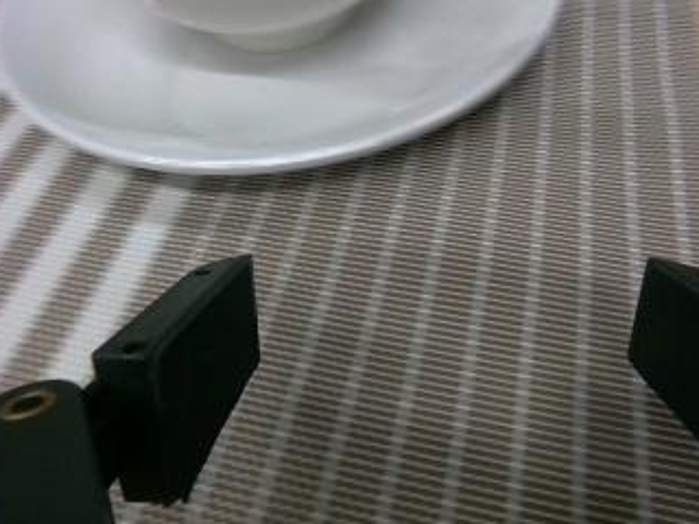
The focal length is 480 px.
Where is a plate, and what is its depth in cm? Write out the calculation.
Position in the image: (263, 99)
Edge pixels: (5, 87), (496, 87)
Size in the image = 496 - 5 = 491 px
Physical size: about 14.7 cm
Depth = focal length * physical size / size in the image = 480 * 14.7 / 491 = 14.4 cm
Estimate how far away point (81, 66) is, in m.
0.16
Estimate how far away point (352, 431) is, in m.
0.11
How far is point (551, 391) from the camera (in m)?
0.11
